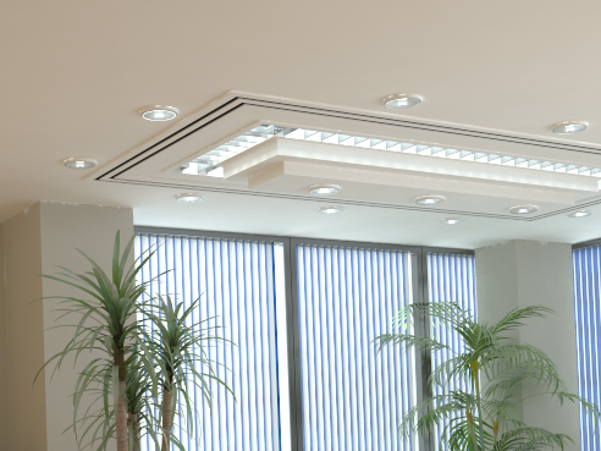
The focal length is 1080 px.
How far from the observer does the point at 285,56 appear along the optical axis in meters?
5.59

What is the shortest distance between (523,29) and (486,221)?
488cm

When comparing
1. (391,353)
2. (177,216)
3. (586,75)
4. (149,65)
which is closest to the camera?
(149,65)

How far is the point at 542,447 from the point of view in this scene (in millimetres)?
10890

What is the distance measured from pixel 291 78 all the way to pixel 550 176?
10.3ft

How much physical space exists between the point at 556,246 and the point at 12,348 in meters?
5.74

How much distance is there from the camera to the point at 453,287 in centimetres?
1161

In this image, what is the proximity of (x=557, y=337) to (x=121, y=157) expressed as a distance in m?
5.76

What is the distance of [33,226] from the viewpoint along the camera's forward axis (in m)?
8.52

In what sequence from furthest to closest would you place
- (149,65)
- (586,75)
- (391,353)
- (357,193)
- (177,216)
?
(391,353) > (177,216) > (357,193) > (586,75) > (149,65)

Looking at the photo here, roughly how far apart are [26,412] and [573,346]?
582 centimetres

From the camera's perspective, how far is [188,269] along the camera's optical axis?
991 cm

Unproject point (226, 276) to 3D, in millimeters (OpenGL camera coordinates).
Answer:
(-691, -478, -10106)

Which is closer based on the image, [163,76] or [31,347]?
[163,76]

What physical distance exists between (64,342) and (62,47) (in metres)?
3.56

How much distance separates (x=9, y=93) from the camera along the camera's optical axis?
5.90 m

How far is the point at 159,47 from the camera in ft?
17.6

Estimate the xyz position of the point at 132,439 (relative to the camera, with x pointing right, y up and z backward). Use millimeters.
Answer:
(-696, -879, -4370)

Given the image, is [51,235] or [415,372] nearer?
[51,235]

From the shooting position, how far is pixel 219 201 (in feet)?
28.7

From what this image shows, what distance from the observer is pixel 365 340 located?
35.6 ft

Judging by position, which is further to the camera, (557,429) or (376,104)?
(557,429)

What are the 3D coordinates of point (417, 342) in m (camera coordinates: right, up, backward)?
(1.20, -1.21, -11.14)
